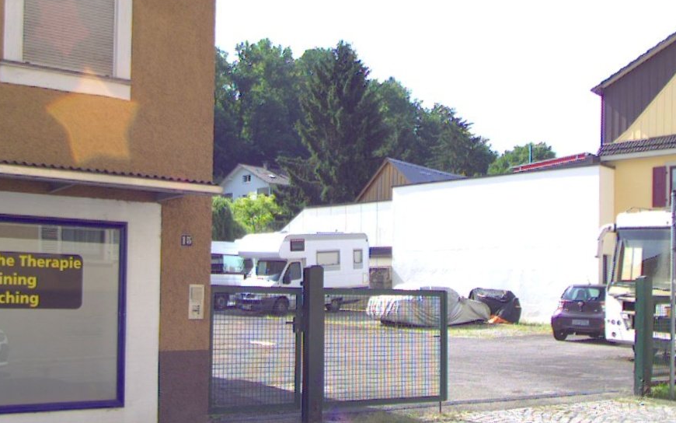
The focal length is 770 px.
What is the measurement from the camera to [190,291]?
762 cm

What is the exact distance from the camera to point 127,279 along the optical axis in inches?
285

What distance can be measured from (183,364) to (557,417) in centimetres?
465

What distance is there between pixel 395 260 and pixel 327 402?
22605mm

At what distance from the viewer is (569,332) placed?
21.6 meters

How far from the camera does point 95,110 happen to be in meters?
7.15

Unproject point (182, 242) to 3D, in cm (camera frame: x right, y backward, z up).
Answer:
(-159, -764, -30)

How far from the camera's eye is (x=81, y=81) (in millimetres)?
7064

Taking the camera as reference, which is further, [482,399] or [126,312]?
[482,399]

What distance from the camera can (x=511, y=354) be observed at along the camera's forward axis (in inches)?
612

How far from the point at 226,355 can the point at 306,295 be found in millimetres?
5519

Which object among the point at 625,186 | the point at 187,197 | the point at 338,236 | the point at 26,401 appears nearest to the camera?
the point at 26,401

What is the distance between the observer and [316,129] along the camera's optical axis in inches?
2352

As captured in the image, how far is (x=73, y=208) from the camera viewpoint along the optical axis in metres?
6.96

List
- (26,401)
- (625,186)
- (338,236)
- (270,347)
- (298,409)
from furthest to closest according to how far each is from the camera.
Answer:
(338,236) > (625,186) > (270,347) > (298,409) > (26,401)

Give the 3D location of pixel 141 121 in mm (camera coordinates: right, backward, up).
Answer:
(-1938, -7444, 846)

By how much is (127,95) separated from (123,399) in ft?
9.27

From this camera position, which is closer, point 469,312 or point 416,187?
point 469,312

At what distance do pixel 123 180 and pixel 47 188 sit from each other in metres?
0.94

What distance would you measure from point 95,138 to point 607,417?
6.84 m

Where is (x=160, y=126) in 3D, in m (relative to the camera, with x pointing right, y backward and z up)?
(-1.78, -7.57, 0.82)

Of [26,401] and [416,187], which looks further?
[416,187]

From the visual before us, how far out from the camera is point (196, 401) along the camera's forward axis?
7.59m
